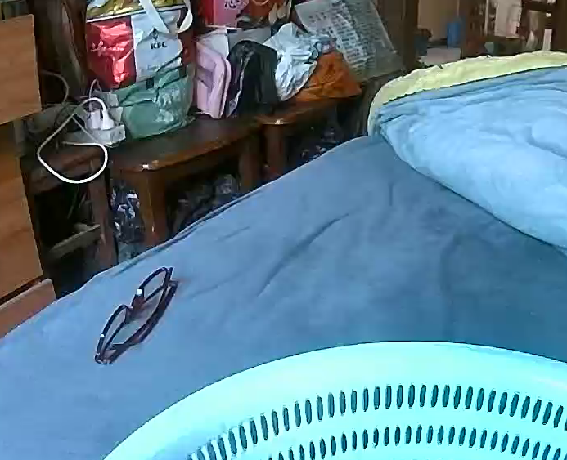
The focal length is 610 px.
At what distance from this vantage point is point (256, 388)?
1.004 feet

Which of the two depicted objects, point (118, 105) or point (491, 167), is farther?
point (118, 105)

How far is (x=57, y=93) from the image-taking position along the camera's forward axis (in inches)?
58.93

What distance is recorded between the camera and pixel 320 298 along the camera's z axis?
60.9 centimetres

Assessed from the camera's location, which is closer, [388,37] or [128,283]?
[128,283]

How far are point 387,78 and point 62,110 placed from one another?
1.162 metres

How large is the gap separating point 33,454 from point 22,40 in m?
0.829

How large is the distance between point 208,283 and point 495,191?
1.323 ft

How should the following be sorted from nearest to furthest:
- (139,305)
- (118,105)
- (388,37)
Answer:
(139,305)
(118,105)
(388,37)

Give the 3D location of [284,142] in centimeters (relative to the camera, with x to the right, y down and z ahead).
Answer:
(-0.1, -24.8, 171.1)

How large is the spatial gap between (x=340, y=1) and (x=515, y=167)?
1.460 meters

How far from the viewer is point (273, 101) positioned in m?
1.727

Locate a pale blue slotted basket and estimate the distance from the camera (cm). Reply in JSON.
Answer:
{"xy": [513, 390], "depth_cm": 32.9}

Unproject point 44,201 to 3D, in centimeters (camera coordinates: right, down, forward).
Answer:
(-58.1, -9.2, 141.6)

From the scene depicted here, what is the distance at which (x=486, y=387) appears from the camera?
33.3cm

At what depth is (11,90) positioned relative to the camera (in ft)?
3.292

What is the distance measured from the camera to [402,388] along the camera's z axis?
1.111 ft

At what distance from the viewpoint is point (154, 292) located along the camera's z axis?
0.608 m
